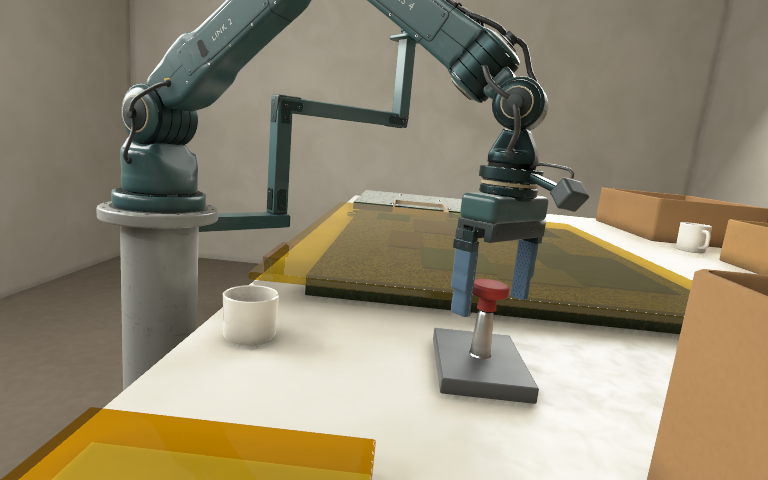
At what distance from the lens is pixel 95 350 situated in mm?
2153

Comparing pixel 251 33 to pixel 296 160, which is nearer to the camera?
pixel 251 33

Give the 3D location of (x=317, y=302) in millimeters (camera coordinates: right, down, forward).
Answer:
(-103, 97, 716)

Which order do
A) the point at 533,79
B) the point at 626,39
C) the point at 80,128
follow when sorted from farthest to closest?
the point at 626,39
the point at 80,128
the point at 533,79

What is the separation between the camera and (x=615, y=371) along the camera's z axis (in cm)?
57.0

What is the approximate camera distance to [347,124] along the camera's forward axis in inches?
143.42

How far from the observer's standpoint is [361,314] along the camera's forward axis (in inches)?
26.87

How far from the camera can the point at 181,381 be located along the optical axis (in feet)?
1.492

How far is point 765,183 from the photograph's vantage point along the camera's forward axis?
283.5 cm

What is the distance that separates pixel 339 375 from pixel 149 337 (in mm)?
405

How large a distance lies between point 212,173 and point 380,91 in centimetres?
151.5

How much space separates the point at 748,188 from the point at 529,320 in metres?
3.122

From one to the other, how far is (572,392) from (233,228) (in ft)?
2.054

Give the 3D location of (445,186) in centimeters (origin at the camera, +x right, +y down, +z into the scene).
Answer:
(49.3, -42.9, 369.6)

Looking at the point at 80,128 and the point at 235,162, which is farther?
the point at 235,162

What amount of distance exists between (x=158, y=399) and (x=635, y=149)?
3.907 meters

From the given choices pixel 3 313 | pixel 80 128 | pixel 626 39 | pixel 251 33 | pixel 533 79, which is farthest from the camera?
pixel 626 39

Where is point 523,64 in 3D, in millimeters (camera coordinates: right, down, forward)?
(1057, -1329, 3494)

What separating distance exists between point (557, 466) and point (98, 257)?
3865 mm

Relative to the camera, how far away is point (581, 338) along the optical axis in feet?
2.196

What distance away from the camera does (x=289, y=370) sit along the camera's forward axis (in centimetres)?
49.6

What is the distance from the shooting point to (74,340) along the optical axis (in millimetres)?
2232

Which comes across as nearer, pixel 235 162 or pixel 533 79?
pixel 533 79
